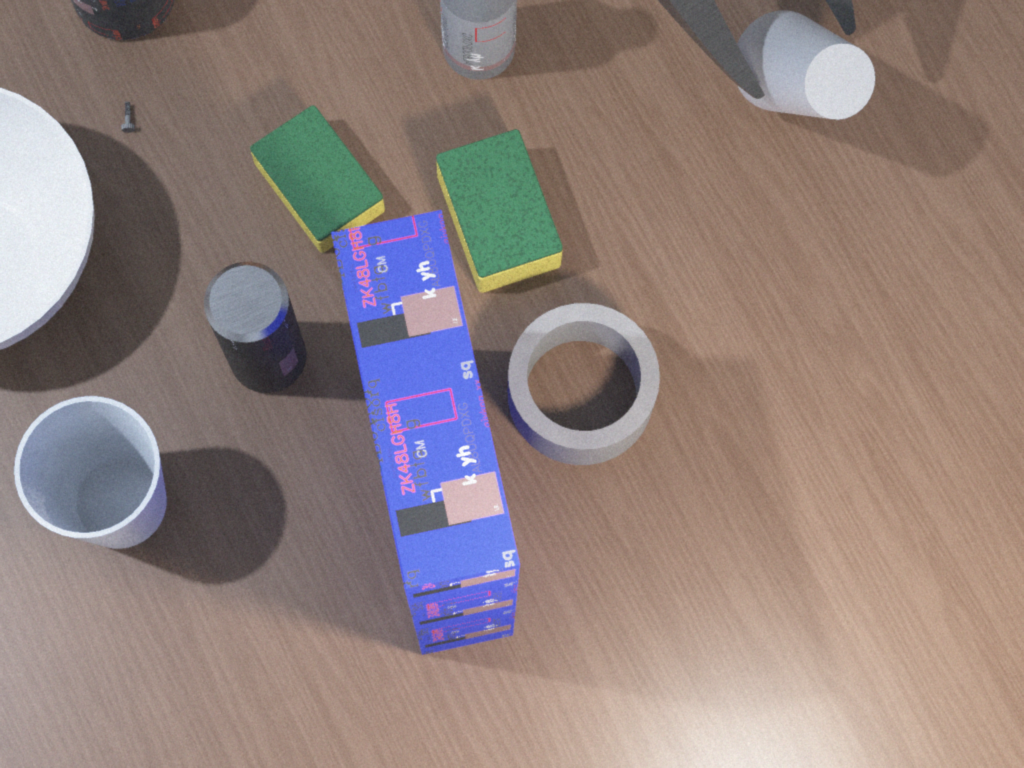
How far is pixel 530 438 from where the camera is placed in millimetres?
1330

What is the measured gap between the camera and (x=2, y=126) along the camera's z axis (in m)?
1.36

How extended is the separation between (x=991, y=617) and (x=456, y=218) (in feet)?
1.48

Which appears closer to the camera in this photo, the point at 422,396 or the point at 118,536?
the point at 422,396

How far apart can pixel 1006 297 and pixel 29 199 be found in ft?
2.25

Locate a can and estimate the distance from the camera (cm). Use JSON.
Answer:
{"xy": [256, 326], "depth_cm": 122.8}

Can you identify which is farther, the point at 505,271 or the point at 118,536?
the point at 505,271

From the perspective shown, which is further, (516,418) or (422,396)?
(516,418)

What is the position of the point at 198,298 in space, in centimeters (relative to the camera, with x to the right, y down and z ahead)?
(-21.8, -5.9, 137.2)

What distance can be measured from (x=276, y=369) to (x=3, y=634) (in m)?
0.25

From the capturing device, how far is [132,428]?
1.26 meters

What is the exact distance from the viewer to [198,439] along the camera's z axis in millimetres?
1346

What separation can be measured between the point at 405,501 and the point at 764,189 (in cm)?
46.5

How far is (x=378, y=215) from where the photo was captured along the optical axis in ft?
4.55

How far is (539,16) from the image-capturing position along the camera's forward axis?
1430 millimetres

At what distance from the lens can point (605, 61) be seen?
1.42 metres

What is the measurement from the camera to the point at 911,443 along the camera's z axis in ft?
4.43

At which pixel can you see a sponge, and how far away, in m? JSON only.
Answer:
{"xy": [317, 177], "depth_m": 1.363}

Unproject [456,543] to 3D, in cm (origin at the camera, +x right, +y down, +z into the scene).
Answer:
(-2.9, 8.4, 104.4)
